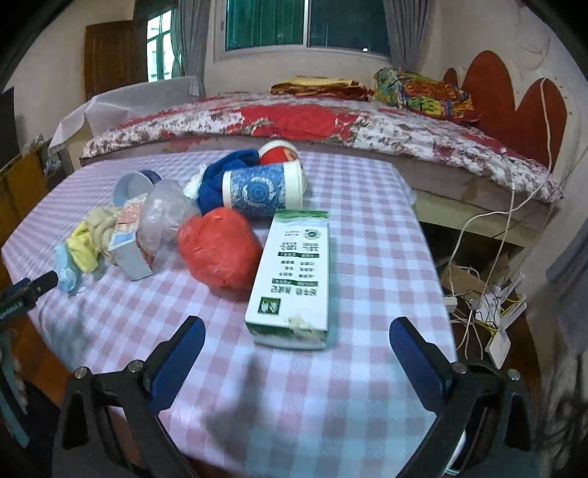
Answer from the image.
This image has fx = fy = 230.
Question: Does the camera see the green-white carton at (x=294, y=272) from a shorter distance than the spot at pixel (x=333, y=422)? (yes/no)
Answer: no

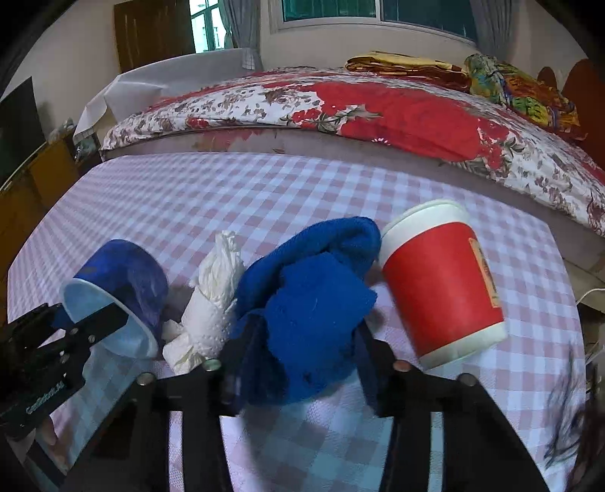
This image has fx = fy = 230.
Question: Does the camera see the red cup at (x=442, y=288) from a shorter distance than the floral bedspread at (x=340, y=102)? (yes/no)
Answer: yes

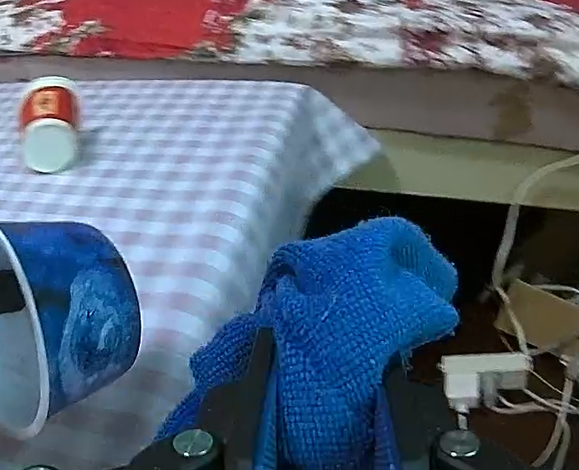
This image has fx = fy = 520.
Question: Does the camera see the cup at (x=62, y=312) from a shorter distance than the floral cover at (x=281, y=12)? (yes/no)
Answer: yes

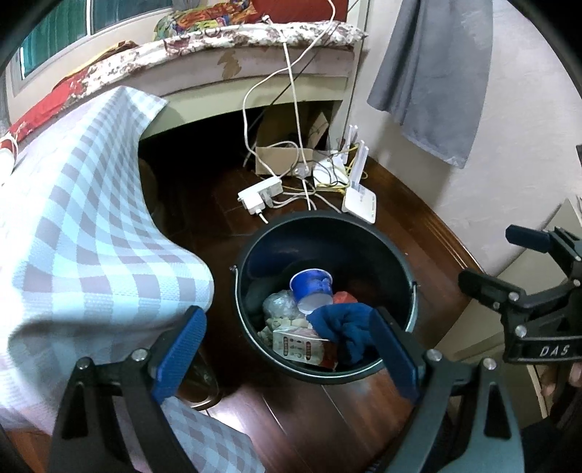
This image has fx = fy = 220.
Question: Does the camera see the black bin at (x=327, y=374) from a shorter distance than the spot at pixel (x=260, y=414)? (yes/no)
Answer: yes

